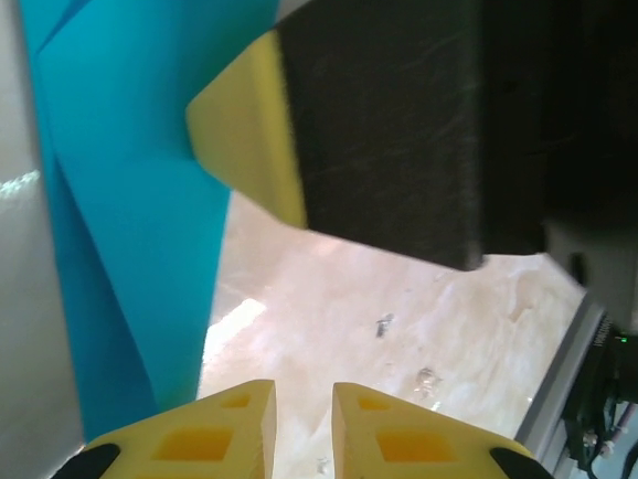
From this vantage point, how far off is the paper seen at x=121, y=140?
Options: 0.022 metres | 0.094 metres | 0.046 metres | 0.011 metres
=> 0.094 metres
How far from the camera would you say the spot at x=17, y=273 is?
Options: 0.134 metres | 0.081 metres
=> 0.081 metres
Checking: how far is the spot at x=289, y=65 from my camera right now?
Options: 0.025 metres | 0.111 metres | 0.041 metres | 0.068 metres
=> 0.068 metres
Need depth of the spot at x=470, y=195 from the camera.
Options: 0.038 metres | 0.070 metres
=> 0.070 metres
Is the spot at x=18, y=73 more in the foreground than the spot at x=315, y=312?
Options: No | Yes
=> Yes
